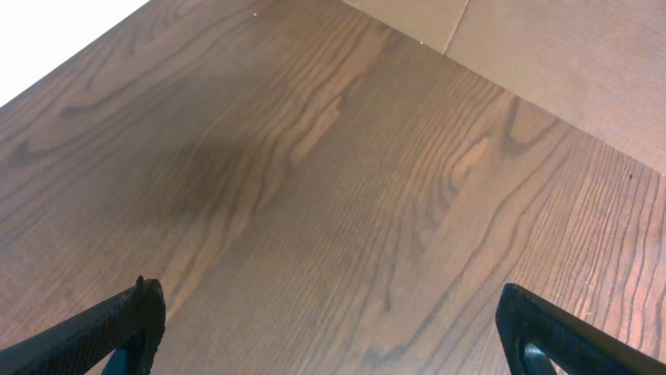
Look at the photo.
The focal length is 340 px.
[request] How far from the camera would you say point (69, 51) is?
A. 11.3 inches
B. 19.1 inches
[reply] B. 19.1 inches
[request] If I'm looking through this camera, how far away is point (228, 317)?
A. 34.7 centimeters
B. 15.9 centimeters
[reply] A. 34.7 centimeters
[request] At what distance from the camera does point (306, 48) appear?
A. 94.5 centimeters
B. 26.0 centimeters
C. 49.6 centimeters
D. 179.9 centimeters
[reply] C. 49.6 centimeters
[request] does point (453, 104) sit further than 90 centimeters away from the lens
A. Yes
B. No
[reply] B. No
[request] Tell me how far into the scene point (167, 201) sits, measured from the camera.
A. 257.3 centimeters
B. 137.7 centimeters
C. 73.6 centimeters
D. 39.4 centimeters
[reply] D. 39.4 centimeters
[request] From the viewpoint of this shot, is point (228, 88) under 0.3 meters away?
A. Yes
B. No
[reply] B. No
